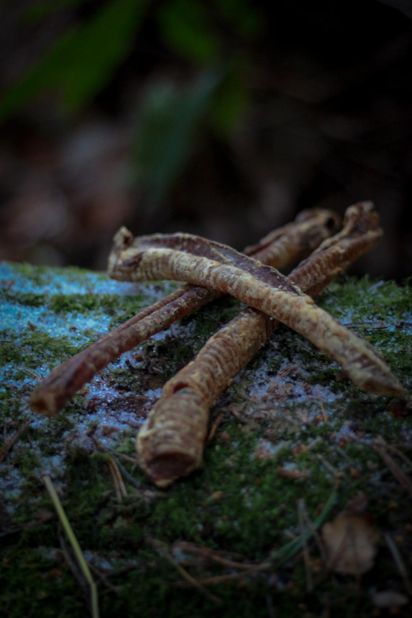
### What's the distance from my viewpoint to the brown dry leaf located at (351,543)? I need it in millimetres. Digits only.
282

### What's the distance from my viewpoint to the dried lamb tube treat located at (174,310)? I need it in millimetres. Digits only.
376

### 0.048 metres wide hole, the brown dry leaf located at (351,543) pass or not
Yes

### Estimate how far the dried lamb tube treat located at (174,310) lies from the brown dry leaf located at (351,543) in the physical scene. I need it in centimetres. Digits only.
17

